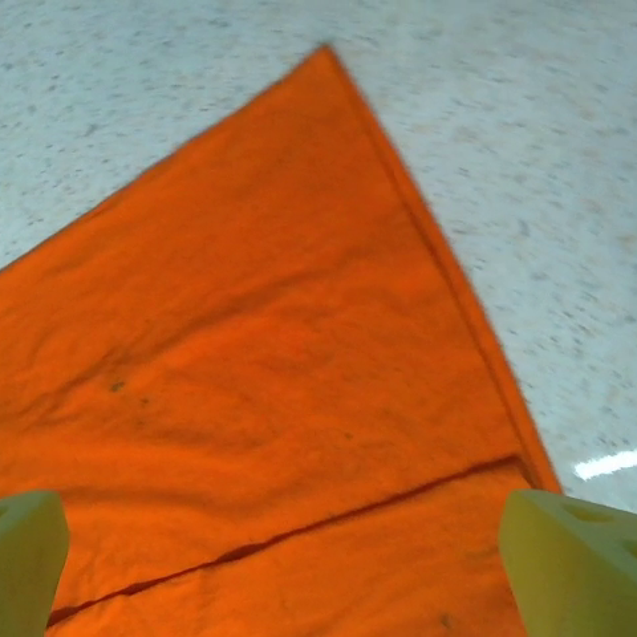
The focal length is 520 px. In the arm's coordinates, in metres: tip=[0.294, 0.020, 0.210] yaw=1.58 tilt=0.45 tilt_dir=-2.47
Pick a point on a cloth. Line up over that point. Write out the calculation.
Cloth: pixel (250, 354)
Going straight down, the gripper lands at: (386, 349)
Gap right in the picture ≈ -0.078 m
Gap up in the picture ≈ -0.006 m
Picture right, in the arm's axes = (cos(yaw), sin(yaw)) = (cos(1.58), sin(1.58)) = (-0.009, 1.000)
Picture up, in the arm's axes = (-sin(yaw), cos(yaw)) = (-1.000, -0.009)
Move = gap right × picture right + gap up × picture up = -0.078 × (-0.009, 1.000) + (-0.006) × (-1.000, -0.009) = (0.007, -0.078) m
Target = tip + move = (0.294, 0.020) + (0.007, -0.078) = (0.301, -0.058) m
Length of the move = √(0.007² + (-0.078)²) = 0.078 m
Lined up before moving (within 0.02 m)? 0.078 ≥ 0.02, so no
